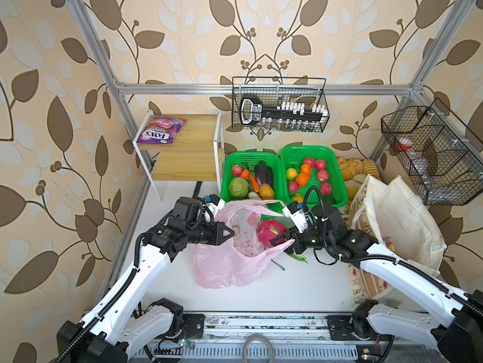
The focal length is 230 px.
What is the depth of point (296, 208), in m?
0.683
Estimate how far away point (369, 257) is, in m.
0.519
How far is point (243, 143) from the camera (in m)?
1.160
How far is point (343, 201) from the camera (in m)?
0.968
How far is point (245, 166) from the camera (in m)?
1.168
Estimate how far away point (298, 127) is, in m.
0.899
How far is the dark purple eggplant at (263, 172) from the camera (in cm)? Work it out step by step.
Edges: (263, 160), (263, 184)
True size: about 12.1 cm
Size in the image = 184 - 160 = 24 px
Depth = focal length * true size / size in the image = 230 * 12.1 / 24 = 116.0 cm
